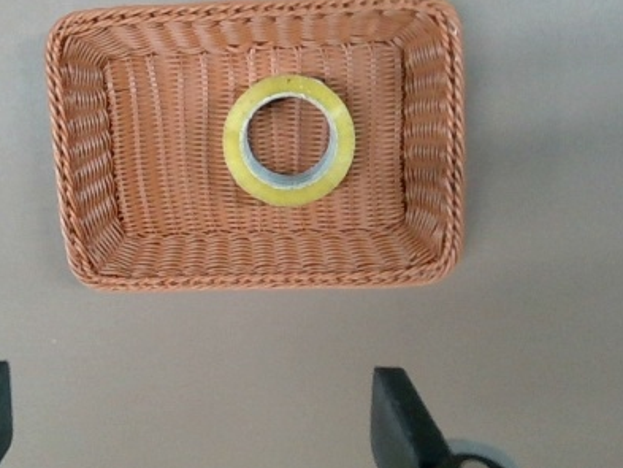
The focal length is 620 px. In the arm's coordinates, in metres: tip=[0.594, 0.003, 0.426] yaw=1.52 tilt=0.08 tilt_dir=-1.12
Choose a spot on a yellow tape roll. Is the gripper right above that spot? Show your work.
Yellow tape roll: pixel (278, 189)
Where the gripper would land: (251, 184)
Gap right in the image ≈ 0.023 m
Gap up in the image ≈ -0.005 m
Image right, in the arm's axes = (cos(yaw), sin(yaw)) = (cos(1.52), sin(1.52)) = (0.051, 0.999)
Image up, in the arm's axes = (-sin(yaw), cos(yaw)) = (-0.999, 0.051)
Move = gap right × image right + gap up × image up = 0.023 × (0.051, 0.999) + (-0.005) × (-0.999, 0.051) = (0.006, 0.023) m
Goal = tip + move = (0.594, 0.003) + (0.006, 0.023) = (0.600, 0.026) m
Length of the move = √(0.006² + 0.023²) = 0.024 m
Lined up (within 0.02 m)? 0.024 ≥ 0.02, so no
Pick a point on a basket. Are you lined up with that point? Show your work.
Basket: pixel (148, 81)
Where the gripper would land: (251, 184)
Gap right in the image ≈ -0.096 m
Gap up in the image ≈ 0.091 m
Image right, in the arm's axes = (cos(yaw), sin(yaw)) = (cos(1.52), sin(1.52)) = (0.051, 0.999)
Image up, in the arm's axes = (-sin(yaw), cos(yaw)) = (-0.999, 0.051)
Move = gap right × image right + gap up × image up = -0.096 × (0.051, 0.999) + 0.091 × (-0.999, 0.051) = (-0.096, -0.091) m
Goal = tip + move = (0.594, 0.003) + (-0.096, -0.091) = (0.498, -0.088) m
Length of the move = √((-0.096)² + (-0.091)²) = 0.132 m
Lined up (within 0.02 m)? 0.132 ≥ 0.02, so no
